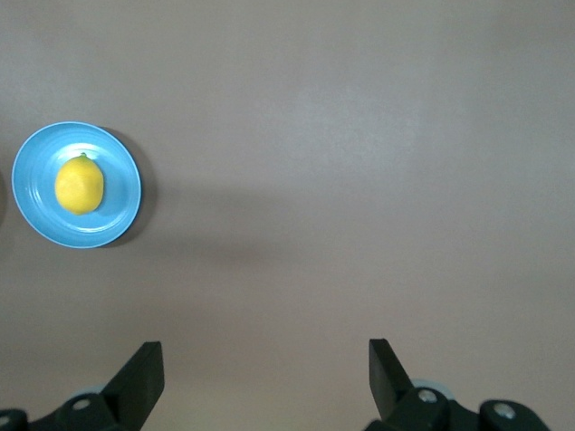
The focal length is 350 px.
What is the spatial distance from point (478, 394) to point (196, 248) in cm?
57.2

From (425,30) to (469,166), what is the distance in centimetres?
22.3

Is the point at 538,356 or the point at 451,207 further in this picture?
the point at 538,356

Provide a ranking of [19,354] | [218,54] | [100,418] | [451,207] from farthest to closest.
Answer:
[19,354]
[451,207]
[218,54]
[100,418]

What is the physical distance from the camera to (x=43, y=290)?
1.957 feet

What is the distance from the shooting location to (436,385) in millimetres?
624

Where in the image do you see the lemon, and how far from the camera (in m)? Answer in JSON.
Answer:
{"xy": [81, 186], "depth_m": 0.507}

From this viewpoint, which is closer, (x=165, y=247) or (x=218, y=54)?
(x=218, y=54)

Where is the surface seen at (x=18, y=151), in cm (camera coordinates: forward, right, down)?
(53.1, -40.8, -9.7)

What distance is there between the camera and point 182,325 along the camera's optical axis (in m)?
0.61

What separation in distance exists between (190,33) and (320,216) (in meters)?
0.35

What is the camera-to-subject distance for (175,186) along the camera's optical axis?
56.9 cm

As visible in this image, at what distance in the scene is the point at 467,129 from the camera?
0.55 m

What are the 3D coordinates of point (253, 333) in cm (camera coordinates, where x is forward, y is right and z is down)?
(60.9, -6.0, 20.6)

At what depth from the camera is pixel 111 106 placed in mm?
549

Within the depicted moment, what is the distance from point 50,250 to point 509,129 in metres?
0.78

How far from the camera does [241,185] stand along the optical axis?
56.8 centimetres

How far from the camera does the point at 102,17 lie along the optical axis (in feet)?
1.73
